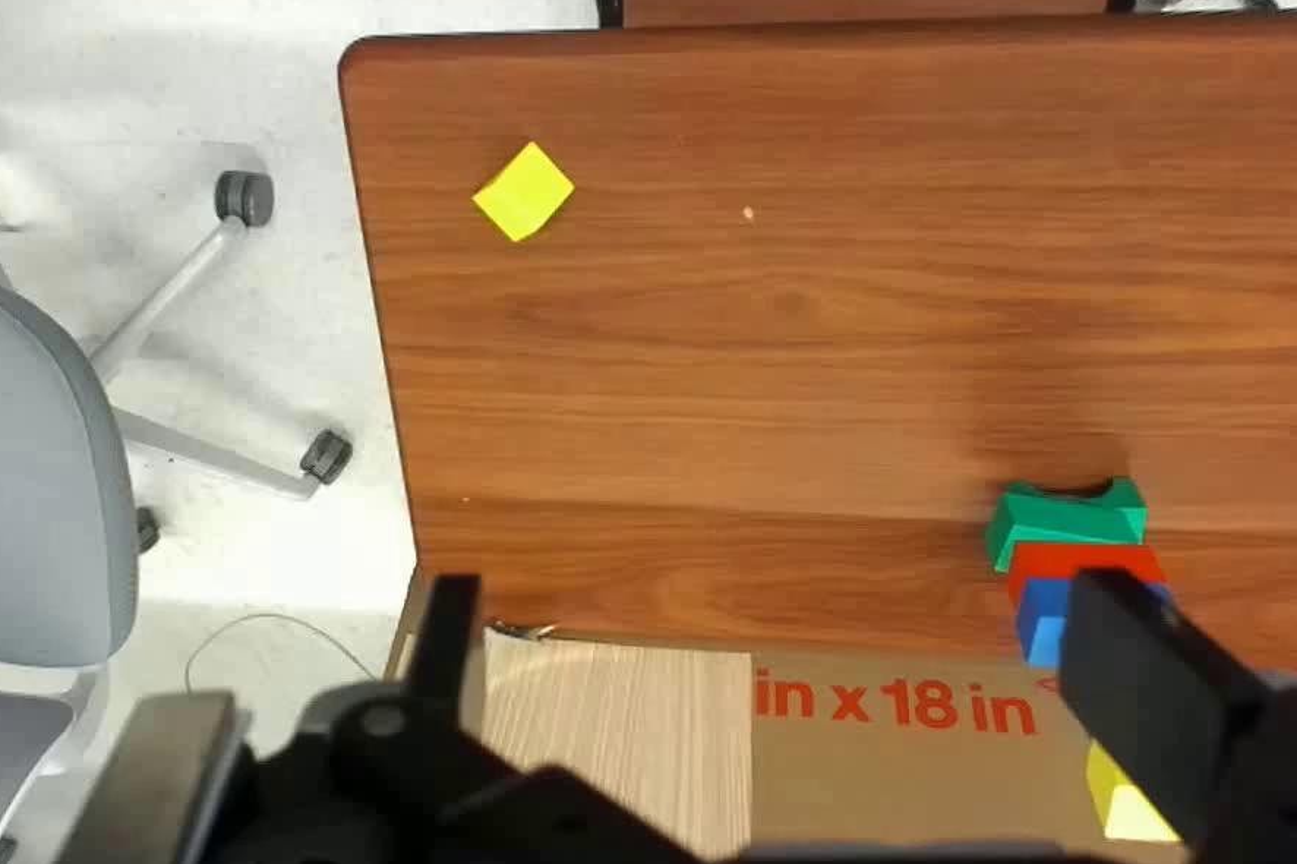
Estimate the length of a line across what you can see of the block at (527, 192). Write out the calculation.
True span ≈ 4.1 cm
Endpoints: (494, 223), (556, 165)
Span in the image = √((556 − 494)² + (223 − 165)²) = 85 px
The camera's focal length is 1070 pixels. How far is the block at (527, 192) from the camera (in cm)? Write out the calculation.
Distance from the camera = focal length × true span ÷ span in the image = 1070 × 4.1 ÷ 85 = 51.6 cm
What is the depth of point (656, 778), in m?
0.612
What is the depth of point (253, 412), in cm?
150.5
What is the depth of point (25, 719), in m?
1.051
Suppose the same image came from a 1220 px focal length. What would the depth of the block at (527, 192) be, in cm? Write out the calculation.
Distance from the camera = focal length × true span ÷ span in the image = 1220 × 4.1 ÷ 85 = 58.8 cm
